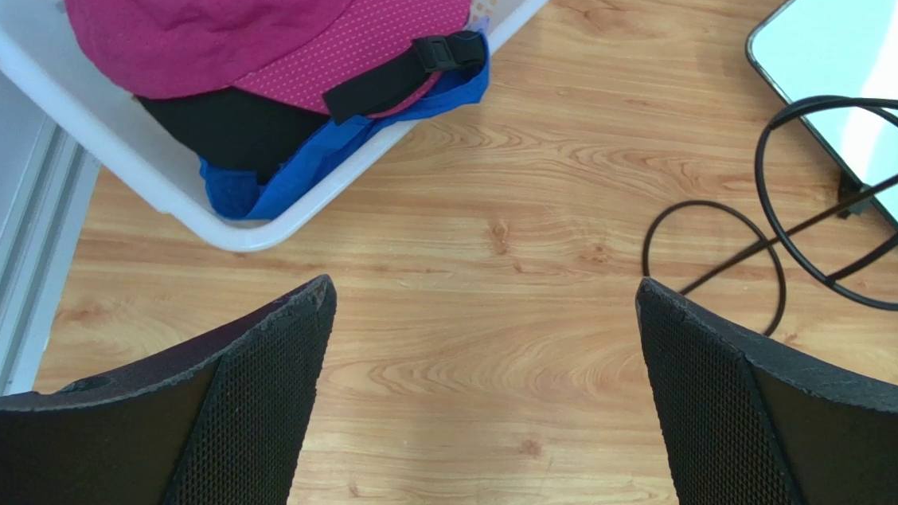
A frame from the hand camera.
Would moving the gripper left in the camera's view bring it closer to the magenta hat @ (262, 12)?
yes

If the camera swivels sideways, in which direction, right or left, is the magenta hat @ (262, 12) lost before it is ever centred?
right

